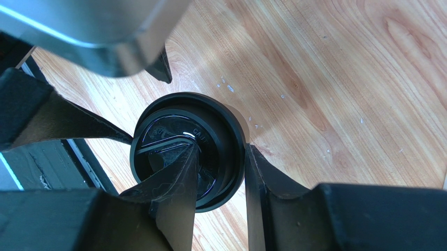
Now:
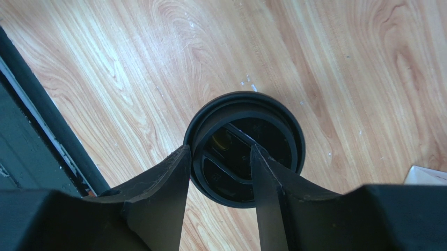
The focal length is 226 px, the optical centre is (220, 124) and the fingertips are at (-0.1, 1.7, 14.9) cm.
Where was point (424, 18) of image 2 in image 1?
out of view
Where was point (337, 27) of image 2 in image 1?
[304, 9]
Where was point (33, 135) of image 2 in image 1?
[65, 154]
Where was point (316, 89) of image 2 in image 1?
[296, 79]
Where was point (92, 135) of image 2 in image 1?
[103, 150]
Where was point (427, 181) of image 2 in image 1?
out of view
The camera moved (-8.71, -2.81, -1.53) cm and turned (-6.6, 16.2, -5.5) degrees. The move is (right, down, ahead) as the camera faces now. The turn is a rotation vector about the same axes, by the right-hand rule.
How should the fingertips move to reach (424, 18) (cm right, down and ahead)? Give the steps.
Match in image 1: out of view, so can't triangulate
Depth ≈ 21.8 cm
Right of the camera ≈ 19.9 cm
Down from the camera ≈ -10.4 cm
Offset = (right, down, depth) − fingertips = (19.9, -10.4, 21.8) − (-0.1, 1.7, 14.9) = (20.0, -12.1, 6.9) cm
If I closed now, would that point be between the fingertips? no
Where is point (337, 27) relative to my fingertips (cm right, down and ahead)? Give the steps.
Match in image 1: (304, 9)
Lens distortion: small
Without the rotation = (304, 9) rotated by (6.6, -16.2, 5.5) degrees = (251, -11)
Disparity in x = 251 − 337 = -86 px
Pixels from centre = 251 − 220 = 31 px
Depth = (focal length × move right − pixels from centre × move ahead) ÷ disparity = (226 × (-8.71) − 31 × (-1.53)) ÷ (-86) = (-1968.46 − (-47.43)) ÷ (-86) = -1921.03 ÷ (-86) = 22.3 cm
Right of the camera = (x − centre x) × depth ÷ focal length = (337 − 220) × 22.3 ÷ 226 = 11.5 cm
Down from the camera = (y − centre y) × depth ÷ focal length = (27 − 124) × 22.3 ÷ 226 = -9.6 cm
Offset = (right, down, depth) − fingertips = (11.5, -9.6, 22.3) − (-0.1, 1.7, 14.9) = (11.6, -11.3, 7.4) cm
If I closed now, would that point be between the fingertips? no
